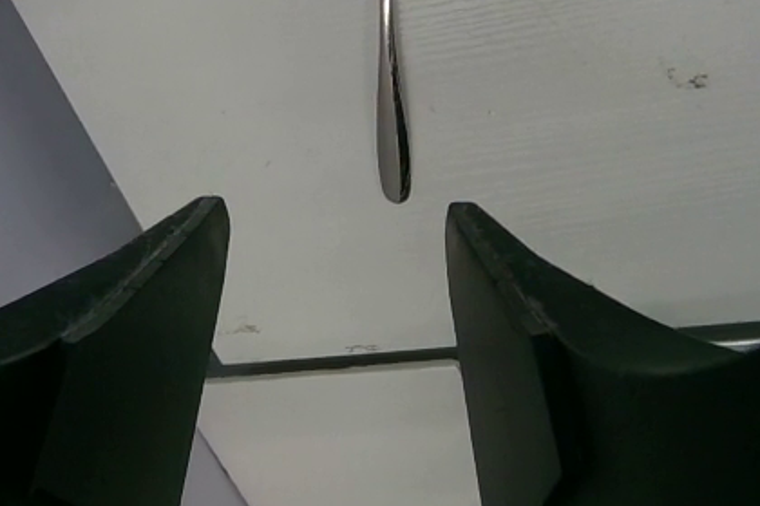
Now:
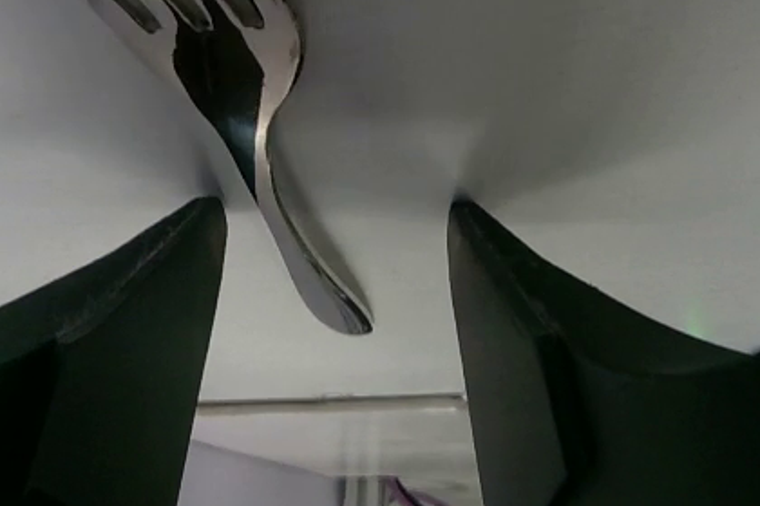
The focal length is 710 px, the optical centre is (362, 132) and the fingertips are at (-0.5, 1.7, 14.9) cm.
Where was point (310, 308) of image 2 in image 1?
[379, 157]
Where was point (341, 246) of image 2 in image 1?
[405, 79]
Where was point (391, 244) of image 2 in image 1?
[433, 79]
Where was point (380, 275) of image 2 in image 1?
[424, 115]
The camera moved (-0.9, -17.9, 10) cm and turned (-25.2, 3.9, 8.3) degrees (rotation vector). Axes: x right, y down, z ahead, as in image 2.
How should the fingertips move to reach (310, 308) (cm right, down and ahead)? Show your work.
Same point in image 1: (379, 157)
Lens distortion: small
With the camera's turn undone = (379, 157) rotated by (25.2, -3.9, -8.3) degrees = (309, -170)
Disparity in y = -170 - 308 = -478 px
Pixels from centre = -170 - 132 = -302 px
Depth = (focal length * move down - pixels from centre * move ahead) / disparity = (710 * (-17.9) - (-302) * 10) / (-478) = (-12709 - (-3020)) / (-478) = -9689 / (-478) = 20.3 cm
Right of the camera = (x - centre x) * depth / focal length = (310 - 362) * 20.3 / 710 = -1.5 cm
Down from the camera = (y - centre y) * depth / focal length = (308 - 132) * 20.3 / 710 = 5.0 cm
Offset = (right, down, depth) - fingertips = (-1.5, 5.0, 20.3) - (-0.5, 1.7, 14.9) = (-1.0, 3.3, 5.4) cm
Between the fingers? no
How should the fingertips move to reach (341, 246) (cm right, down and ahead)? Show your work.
Same point in image 1: (405, 79)
Lens distortion: small
With the camera's turn undone = (405, 79) rotated by (25.2, -3.9, -8.3) degrees = (324, -271)
Disparity in y = -271 - 246 = -517 px
Pixels from centre = -271 - 132 = -403 px
Depth = (focal length * move down - pixels from centre * move ahead) / disparity = (710 * (-17.9) - (-403) * 10) / (-517) = (-12709 - (-4030)) / (-517) = -8679 / (-517) = 16.8 cm
Right of the camera = (x - centre x) * depth / focal length = (341 - 362) * 16.8 / 710 = -0.5 cm
Down from the camera = (y - centre y) * depth / focal length = (246 - 132) * 16.8 / 710 = 2.7 cm
Offset = (right, down, depth) - fingertips = (-0.5, 2.7, 16.8) - (-0.5, 1.7, 14.9) = (0.0, 1.0, 1.9) cm
Between the fingers? no
